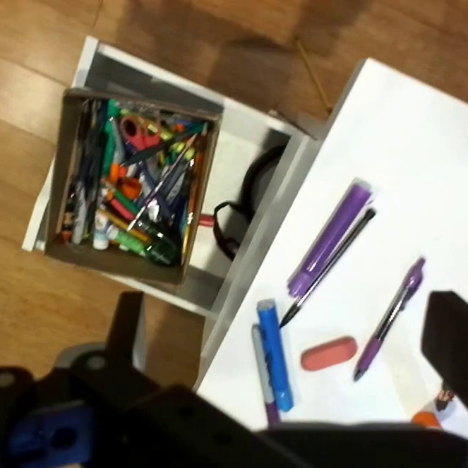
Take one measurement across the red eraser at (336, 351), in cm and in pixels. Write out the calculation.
True span ~ 5.9 cm
Edges: (301, 364), (357, 344)
Span in pixels = sqrt((357 - 301)**2 + (364 - 344)**2) = 59 px
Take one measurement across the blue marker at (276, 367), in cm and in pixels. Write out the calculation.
True span ~ 12.2 cm
Edges: (264, 299), (284, 411)
Span in pixels = sqrt((284 - 264)**2 + (411 - 299)**2) = 114 px
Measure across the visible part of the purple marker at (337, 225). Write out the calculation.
True span ~ 12.6 cm
Edges: (292, 296), (365, 182)
Span in pixels = sqrt((365 - 292)**2 + (296 - 182)**2) = 135 px
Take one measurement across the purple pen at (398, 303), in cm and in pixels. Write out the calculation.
True span ~ 14.4 cm
Edges: (355, 381), (424, 259)
Span in pixels = sqrt((424 - 355)**2 + (381 - 259)**2) = 140 px
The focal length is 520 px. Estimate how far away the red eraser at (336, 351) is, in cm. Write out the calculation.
Depth = focal length * true span / span in pixels = 520 * 5.9 / 59 = 52.0 cm
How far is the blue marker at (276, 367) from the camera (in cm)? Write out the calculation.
Depth = focal length * true span / span in pixels = 520 * 12.2 / 114 = 55.6 cm
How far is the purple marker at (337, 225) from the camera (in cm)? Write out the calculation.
Depth = focal length * true span / span in pixels = 520 * 12.6 / 135 = 48.5 cm
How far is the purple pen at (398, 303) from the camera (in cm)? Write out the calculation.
Depth = focal length * true span / span in pixels = 520 * 14.4 / 140 = 53.5 cm
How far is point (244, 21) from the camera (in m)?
1.146
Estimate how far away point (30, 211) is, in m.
1.275
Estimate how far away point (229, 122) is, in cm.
81.0
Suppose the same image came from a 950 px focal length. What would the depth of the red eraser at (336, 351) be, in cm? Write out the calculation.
Depth = focal length * true span / span in pixels = 950 * 5.9 / 59 = 95.0 cm
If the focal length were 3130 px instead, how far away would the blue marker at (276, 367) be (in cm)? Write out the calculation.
Depth = focal length * true span / span in pixels = 3130 * 12.2 / 114 = 335.0 cm
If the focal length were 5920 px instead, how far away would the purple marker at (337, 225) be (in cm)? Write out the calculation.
Depth = focal length * true span / span in pixels = 5920 * 12.6 / 135 = 552.5 cm
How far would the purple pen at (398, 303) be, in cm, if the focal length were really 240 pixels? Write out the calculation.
Depth = focal length * true span / span in pixels = 240 * 14.4 / 140 = 24.7 cm
